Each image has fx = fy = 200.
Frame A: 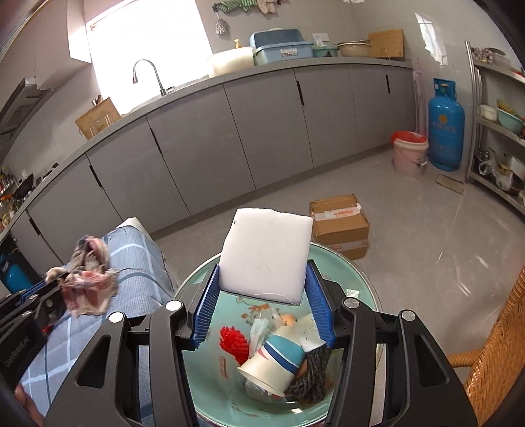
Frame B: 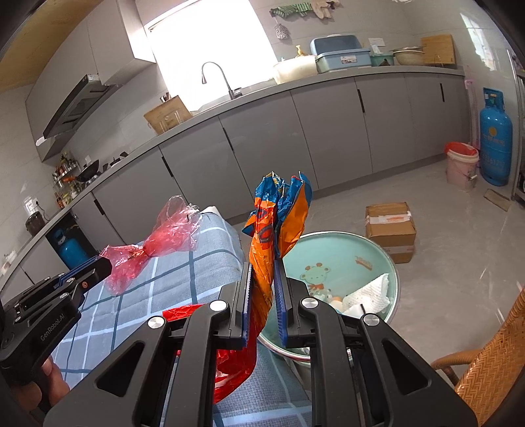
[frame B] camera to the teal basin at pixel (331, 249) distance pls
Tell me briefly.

Measured from the camera, the teal basin at pixel (331, 249) is 34.4 centimetres away.

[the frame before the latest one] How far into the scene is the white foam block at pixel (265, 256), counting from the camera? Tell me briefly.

The white foam block at pixel (265, 256) sits 11.5 centimetres from the camera.

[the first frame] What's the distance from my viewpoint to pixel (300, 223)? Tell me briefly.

Pixel (300, 223) is at a depth of 12.6 centimetres.

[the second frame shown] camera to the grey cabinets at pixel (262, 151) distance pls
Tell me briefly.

Along the camera's viewing axis, the grey cabinets at pixel (262, 151) is 114.8 centimetres out.

